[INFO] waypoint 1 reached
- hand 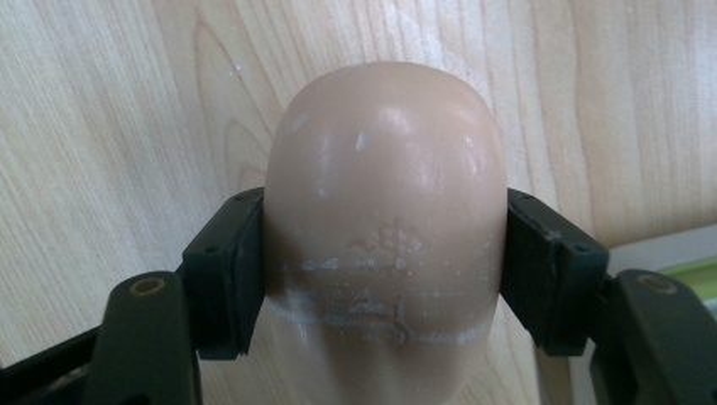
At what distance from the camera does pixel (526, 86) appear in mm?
120mm
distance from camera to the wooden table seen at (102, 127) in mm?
118mm
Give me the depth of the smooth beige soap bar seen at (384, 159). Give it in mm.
67mm
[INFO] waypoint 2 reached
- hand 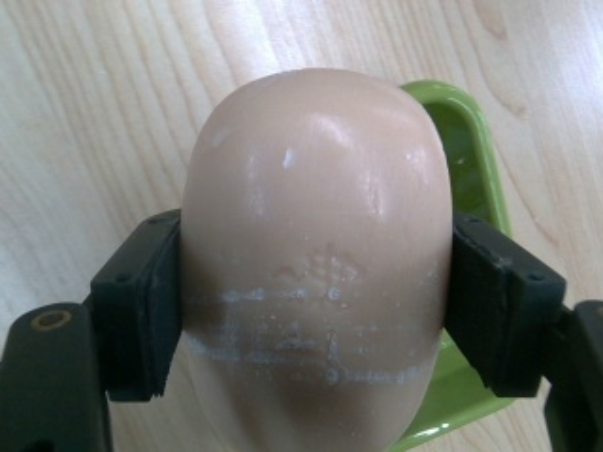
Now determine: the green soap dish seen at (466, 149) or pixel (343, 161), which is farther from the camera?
the green soap dish seen at (466, 149)
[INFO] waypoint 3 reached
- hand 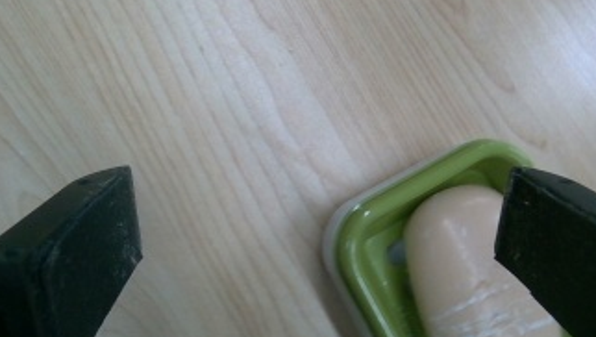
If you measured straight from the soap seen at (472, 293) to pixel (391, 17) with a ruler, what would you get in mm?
135mm
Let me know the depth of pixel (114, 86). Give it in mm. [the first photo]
115mm
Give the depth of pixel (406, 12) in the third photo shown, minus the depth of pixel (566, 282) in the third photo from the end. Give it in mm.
138mm
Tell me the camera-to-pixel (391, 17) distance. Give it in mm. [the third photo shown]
204mm
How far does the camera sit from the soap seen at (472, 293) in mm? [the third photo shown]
158mm
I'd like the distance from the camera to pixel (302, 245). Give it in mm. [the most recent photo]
183mm
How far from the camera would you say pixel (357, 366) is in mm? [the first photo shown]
76mm
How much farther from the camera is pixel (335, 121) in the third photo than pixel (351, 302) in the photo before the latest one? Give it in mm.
121mm
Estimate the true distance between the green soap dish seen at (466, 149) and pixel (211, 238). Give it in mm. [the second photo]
112mm
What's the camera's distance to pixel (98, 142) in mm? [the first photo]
119mm
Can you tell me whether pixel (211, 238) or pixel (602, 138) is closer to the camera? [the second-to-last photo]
pixel (211, 238)
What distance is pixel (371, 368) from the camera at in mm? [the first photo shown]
76mm
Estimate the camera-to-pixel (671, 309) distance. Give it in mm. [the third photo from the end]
59mm
